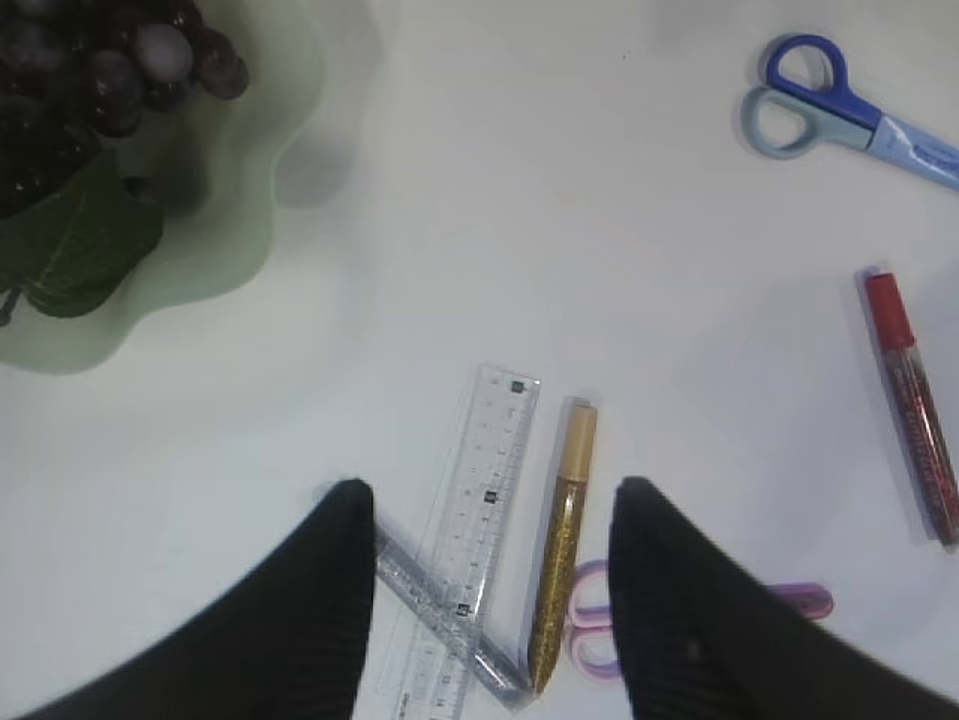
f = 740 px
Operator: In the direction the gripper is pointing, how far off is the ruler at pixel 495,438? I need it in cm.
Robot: That'd be 19.0 cm.
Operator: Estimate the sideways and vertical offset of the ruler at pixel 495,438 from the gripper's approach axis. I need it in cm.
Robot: Move the gripper 0.3 cm to the right and 8.9 cm down.
